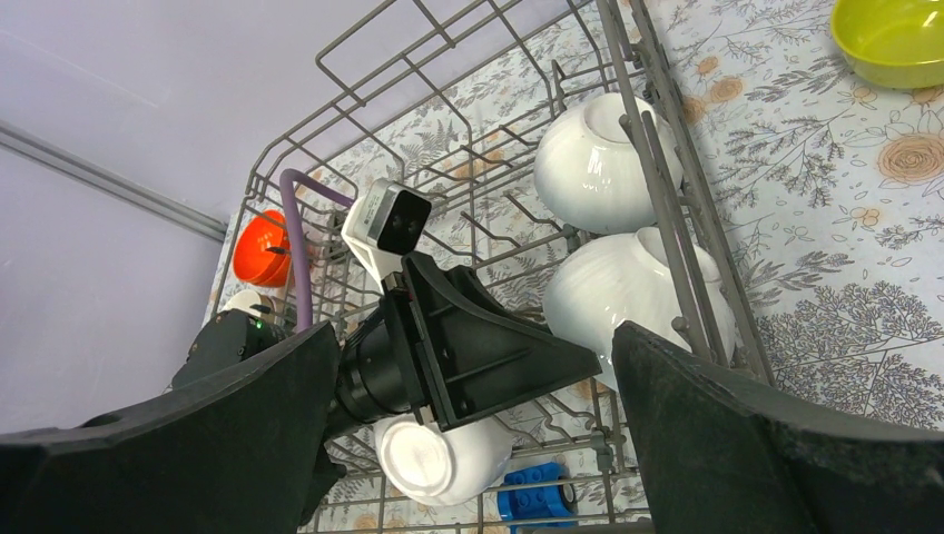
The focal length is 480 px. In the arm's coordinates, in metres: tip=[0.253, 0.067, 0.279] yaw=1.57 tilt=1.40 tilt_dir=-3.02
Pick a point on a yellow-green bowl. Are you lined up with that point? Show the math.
Yellow-green bowl: pixel (886, 30)
Where the gripper would land if it went straight down: (695, 441)
Gap right in the picture ~ 0.204 m
Gap up in the picture ~ 0.286 m
Picture right, in the arm's axes = (cos(yaw), sin(yaw)) = (cos(1.57), sin(1.57)) = (0.001, 1.000)
Picture up, in the arm's axes = (-sin(yaw), cos(yaw)) = (-1.000, 0.001)
Move = gap right * picture right + gap up * picture up = 0.204 * (0.001, 1.000) + 0.286 * (-1.000, 0.001) = (-0.286, 0.204) m
Target = tip + move = (0.253, 0.067) + (-0.286, 0.204) = (-0.033, 0.271) m
Length of the move = sqrt((-0.286)**2 + 0.204**2) = 0.351 m
Lined up (within 0.02 m)? 0.351 >= 0.02, so no
